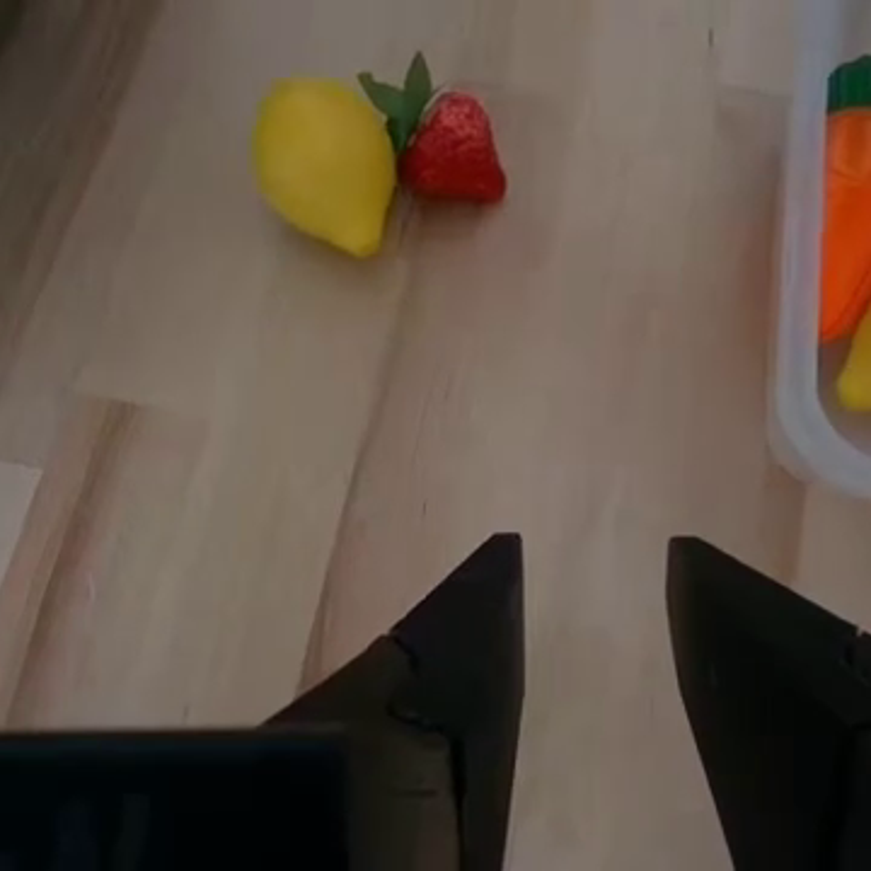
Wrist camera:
What would you say the width of the lemon seen at 320,136 is?

4.3 centimeters, roughly.

Find the real distance, not the image one, between the lemon seen at 320,136 and the red strawberry seen at 443,141.

approx 3.8 centimeters

